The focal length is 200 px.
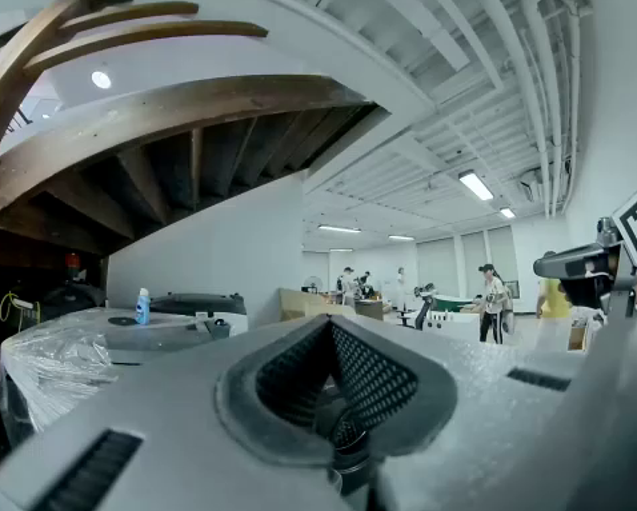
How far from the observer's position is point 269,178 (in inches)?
72.75

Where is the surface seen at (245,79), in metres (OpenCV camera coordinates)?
(-0.294, -0.668, 0.573)

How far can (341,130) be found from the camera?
154.1 centimetres

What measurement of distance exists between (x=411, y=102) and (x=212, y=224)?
1.785 meters

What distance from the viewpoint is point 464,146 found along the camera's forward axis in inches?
66.05

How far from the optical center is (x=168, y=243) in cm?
141.3

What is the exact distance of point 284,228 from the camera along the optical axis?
80.67 inches

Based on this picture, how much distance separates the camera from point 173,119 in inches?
17.73

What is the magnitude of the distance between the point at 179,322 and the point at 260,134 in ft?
3.377

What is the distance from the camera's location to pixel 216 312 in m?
1.180

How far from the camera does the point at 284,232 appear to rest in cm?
205.1

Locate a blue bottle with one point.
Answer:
[143, 304]

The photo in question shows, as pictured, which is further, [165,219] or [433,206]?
[433,206]

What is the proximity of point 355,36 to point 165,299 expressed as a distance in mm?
1857

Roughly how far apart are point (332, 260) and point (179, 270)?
17.377ft

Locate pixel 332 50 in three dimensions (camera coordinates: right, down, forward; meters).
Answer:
(0.062, -0.980, 0.662)

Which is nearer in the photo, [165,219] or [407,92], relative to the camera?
[407,92]

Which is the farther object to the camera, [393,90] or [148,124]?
[393,90]
